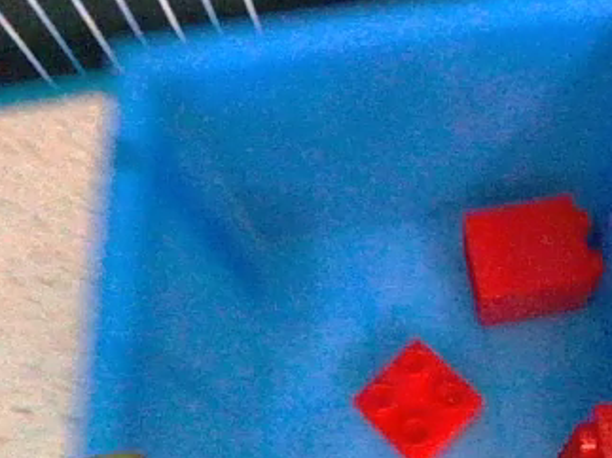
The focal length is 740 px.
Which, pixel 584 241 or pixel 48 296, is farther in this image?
pixel 48 296

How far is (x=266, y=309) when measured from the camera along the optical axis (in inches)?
11.34

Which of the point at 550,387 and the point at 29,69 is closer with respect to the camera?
the point at 550,387

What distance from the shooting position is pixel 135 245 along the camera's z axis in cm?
18.8

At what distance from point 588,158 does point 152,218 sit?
13.8 centimetres

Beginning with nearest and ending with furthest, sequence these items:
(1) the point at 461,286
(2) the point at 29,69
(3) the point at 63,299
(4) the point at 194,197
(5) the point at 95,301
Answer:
(5) the point at 95,301 → (4) the point at 194,197 → (1) the point at 461,286 → (3) the point at 63,299 → (2) the point at 29,69

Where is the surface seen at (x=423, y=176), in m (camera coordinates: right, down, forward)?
(0.042, -0.018, 0.257)

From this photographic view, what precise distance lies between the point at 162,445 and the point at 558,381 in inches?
5.50

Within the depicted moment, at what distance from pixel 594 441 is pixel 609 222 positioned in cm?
7.5

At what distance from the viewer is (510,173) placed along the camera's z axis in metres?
0.25

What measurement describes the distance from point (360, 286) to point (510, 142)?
8.3 centimetres

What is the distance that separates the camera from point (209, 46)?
21.0 centimetres

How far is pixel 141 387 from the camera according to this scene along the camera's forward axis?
0.589 feet

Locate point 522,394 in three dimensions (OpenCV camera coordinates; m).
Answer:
(0.076, 0.058, 0.253)

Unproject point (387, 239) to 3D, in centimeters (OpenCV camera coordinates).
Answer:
(3.2, 0.4, 28.9)

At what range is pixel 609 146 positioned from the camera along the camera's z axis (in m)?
0.22

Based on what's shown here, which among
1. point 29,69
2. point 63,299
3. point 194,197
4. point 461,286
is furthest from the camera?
point 29,69

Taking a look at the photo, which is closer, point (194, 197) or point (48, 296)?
point (194, 197)

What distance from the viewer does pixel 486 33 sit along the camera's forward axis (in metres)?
0.19

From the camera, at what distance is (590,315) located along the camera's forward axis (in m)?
0.26

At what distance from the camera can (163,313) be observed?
19.8 centimetres

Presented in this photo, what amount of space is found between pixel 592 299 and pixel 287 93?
133mm
